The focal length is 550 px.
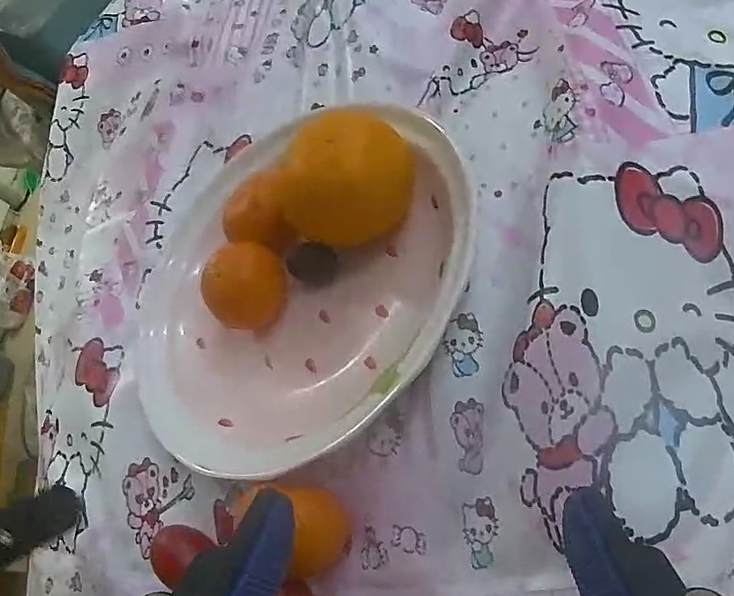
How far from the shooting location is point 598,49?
216 millimetres

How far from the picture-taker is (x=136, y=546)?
249 mm

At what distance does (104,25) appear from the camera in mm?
462

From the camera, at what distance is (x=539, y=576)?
149 mm

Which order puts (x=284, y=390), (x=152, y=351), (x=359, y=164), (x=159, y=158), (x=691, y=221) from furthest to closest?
(x=159, y=158) → (x=152, y=351) → (x=284, y=390) → (x=359, y=164) → (x=691, y=221)

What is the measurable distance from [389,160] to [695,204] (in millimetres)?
127

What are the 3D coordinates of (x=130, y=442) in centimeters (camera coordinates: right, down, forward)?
(-13.5, 7.7, 27.8)

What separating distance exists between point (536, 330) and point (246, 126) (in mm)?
258

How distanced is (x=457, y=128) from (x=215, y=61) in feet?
0.842

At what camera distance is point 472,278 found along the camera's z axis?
218 mm

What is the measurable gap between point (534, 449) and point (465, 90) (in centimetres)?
19.0

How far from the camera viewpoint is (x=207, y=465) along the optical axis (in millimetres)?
220

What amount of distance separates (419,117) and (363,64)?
8.3cm

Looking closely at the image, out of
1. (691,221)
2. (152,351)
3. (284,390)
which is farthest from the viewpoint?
(152,351)

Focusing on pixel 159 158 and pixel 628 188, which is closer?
pixel 628 188

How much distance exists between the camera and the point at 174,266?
30.8 centimetres

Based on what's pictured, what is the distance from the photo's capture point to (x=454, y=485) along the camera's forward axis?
184 millimetres

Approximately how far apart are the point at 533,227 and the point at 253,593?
17.0 cm

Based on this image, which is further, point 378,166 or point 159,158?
point 159,158

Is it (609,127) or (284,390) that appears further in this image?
(284,390)

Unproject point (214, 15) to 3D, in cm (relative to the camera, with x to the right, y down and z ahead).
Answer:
(-14.8, -26.8, 45.2)

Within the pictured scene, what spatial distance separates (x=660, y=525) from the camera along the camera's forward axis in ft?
0.451

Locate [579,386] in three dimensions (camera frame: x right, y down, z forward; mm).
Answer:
(68, 27, 163)
